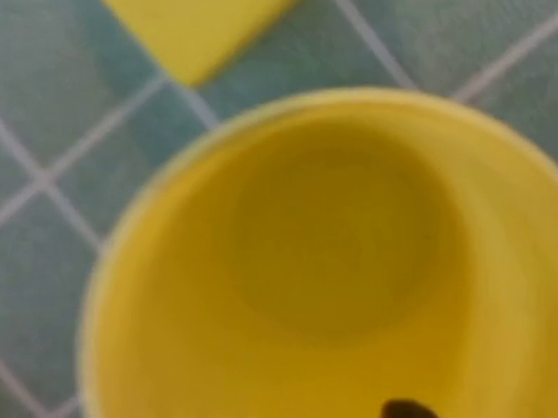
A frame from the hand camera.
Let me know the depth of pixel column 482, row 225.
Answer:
Approximately 6.7 in
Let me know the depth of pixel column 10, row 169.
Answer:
Approximately 7.8 in
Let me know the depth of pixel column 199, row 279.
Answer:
Approximately 7.0 in
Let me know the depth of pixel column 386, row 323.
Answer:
Approximately 7.7 in
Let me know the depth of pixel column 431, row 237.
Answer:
Approximately 7.6 in
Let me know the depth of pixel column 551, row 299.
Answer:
Approximately 5.5 in
